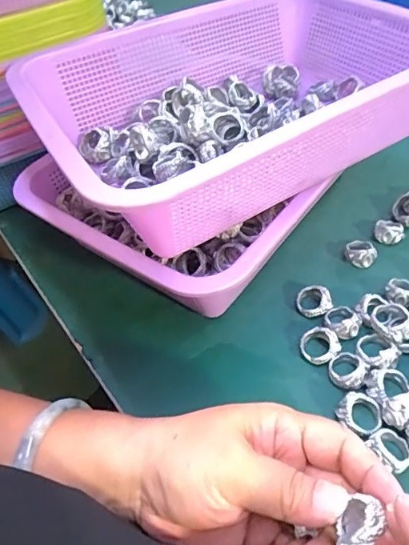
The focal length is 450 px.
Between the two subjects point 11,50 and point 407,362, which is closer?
point 407,362

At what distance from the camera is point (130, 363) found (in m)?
0.347

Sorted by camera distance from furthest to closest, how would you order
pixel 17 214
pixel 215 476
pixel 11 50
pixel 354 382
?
pixel 17 214 > pixel 11 50 > pixel 354 382 > pixel 215 476

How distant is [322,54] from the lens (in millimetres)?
430

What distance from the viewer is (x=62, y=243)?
429 millimetres

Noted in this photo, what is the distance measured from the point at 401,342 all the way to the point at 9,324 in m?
1.139

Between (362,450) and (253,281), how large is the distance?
0.617ft

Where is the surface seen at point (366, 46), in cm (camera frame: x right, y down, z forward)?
(14.7, -20.5, 38.2)

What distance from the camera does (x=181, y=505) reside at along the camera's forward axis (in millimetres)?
206

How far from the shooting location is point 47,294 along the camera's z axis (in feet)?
1.308

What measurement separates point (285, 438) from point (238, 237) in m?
0.155

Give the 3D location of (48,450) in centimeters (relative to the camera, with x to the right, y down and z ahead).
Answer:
(-7.9, 9.0, 23.9)

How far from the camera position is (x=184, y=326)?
1.179 feet

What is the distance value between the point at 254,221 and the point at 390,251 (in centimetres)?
13.7

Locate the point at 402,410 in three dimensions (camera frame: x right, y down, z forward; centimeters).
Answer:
(12.2, 8.5, 27.6)

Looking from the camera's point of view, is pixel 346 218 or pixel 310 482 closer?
pixel 310 482

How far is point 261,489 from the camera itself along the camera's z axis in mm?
202

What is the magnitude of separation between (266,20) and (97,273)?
29.7 centimetres

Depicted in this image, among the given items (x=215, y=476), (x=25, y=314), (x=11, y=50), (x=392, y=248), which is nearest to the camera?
(x=215, y=476)

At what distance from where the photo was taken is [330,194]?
443mm

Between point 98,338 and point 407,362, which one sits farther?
point 98,338

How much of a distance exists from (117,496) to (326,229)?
0.282m

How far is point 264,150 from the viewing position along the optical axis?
233 millimetres
